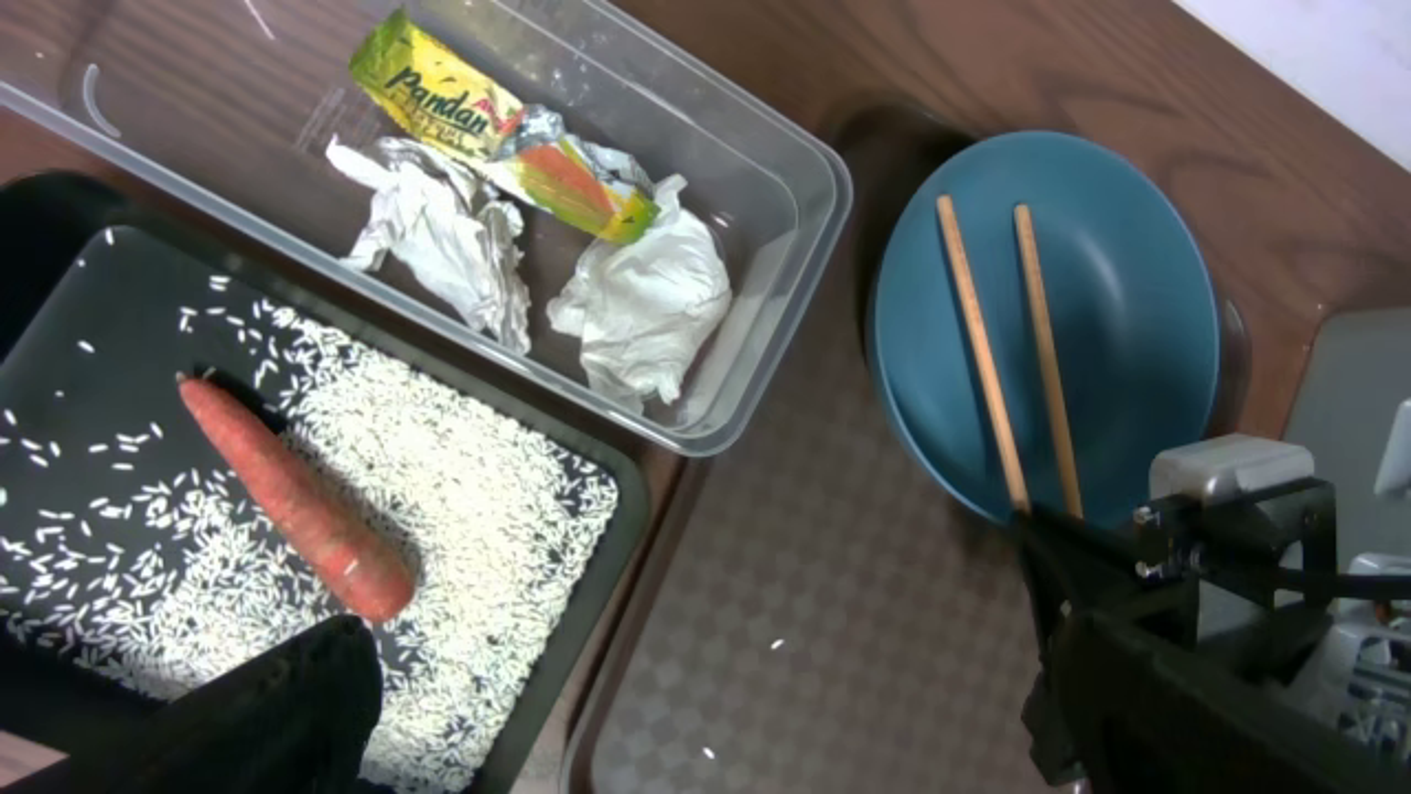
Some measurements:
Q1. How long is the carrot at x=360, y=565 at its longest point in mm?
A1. 128

